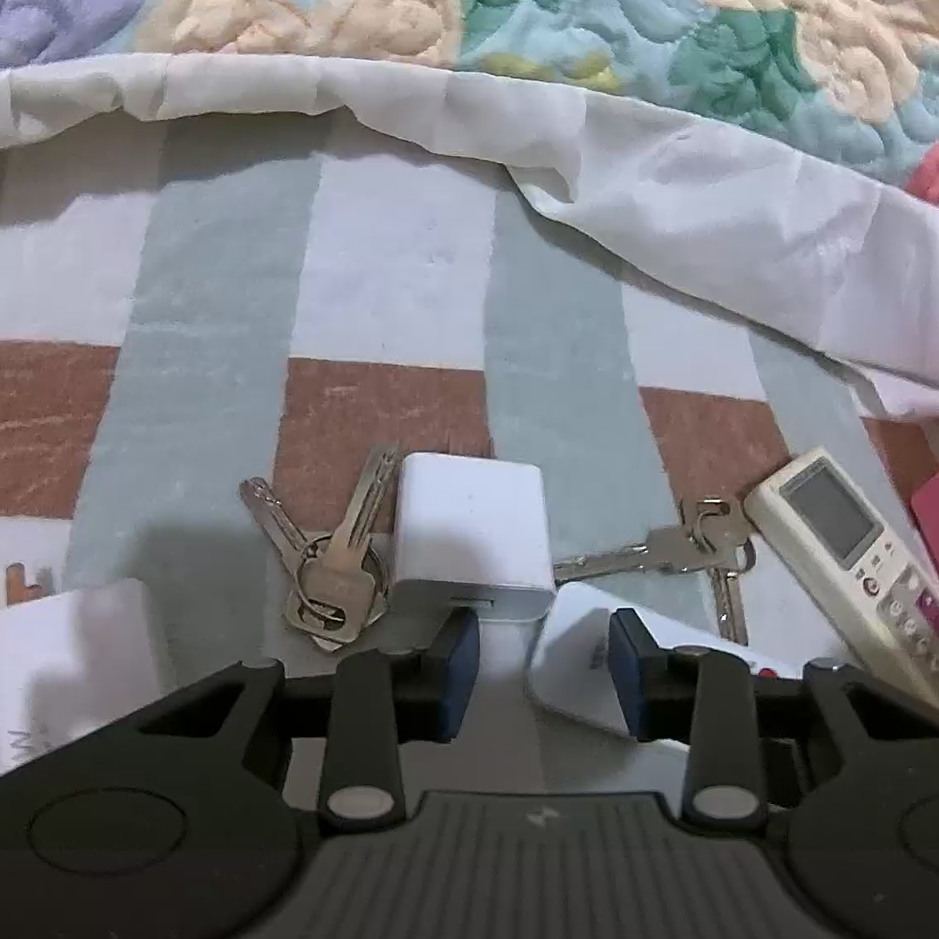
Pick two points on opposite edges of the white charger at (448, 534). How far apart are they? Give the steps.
Real span ≈ 4.2 cm
Edge pixels: (394, 530), (548, 544)
Span in pixels = √((548 − 394)² + (544 − 530)²) = 155 px
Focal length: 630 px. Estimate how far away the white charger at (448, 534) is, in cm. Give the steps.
Depth = focal length × real span / span in pixels = 630 × 4.2 / 155 = 17.1 cm
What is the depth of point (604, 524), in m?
0.206
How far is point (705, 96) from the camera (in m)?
0.206
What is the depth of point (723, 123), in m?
0.214
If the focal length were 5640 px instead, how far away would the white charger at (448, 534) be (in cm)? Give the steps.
Depth = focal length × real span / span in pixels = 5640 × 4.2 / 155 = 152.8 cm
